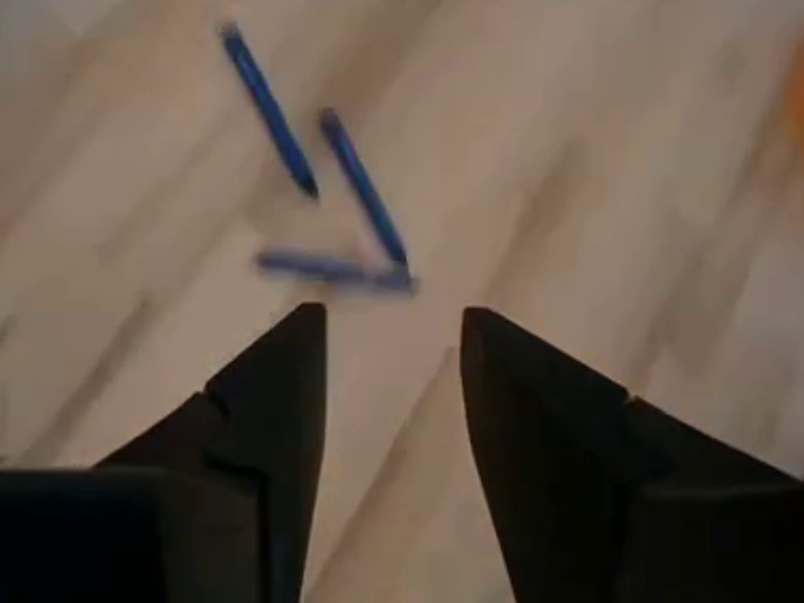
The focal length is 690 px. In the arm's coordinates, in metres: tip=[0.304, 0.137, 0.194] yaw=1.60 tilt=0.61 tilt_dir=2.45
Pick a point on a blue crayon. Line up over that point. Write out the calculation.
Blue crayon: at (326, 270)
Spot straight below the gripper: (163, 312)
Offset right in the image ≈ 0.077 m
Offset up in the image ≈ 0.019 m
Image right, in the arm's axes = (cos(yaw), sin(yaw)) = (cos(1.60), sin(1.60)) = (-0.029, 1.000)
Image up, in the arm's axes = (-sin(yaw), cos(yaw)) = (-1.000, -0.029)
Move = offset right · image right + offset up · image up = 0.077 · (-0.029, 1.000) + 0.019 · (-1.000, -0.029) = (-0.021, 0.076) m
Target = tip + move = (0.304, 0.137) + (-0.021, 0.076) = (0.283, 0.213) m
Distance to move = √((-0.021)² + 0.076²) = 0.079 m
Lined up to begin with (within 0.02 m)? 0.079 ≥ 0.02, so no
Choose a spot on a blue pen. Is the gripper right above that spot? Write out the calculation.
Blue pen: at (287, 146)
Spot straight below the gripper: (163, 312)
Offset right in the image ≈ 0.054 m
Offset up in the image ≈ 0.076 m
Image right, in the arm's axes = (cos(yaw), sin(yaw)) = (cos(1.60), sin(1.60)) = (-0.029, 1.000)
Image up, in the arm's axes = (-sin(yaw), cos(yaw)) = (-1.000, -0.029)
Move = offset right · image right + offset up · image up = 0.054 · (-0.029, 1.000) + 0.076 · (-1.000, -0.029) = (-0.078, 0.052) m
Target = tip + move = (0.304, 0.137) + (-0.078, 0.052) = (0.226, 0.189) m
Distance to move = √((-0.078)² + 0.052²) = 0.094 m
Lined up (within 0.02 m)? 0.094 ≥ 0.02, so no
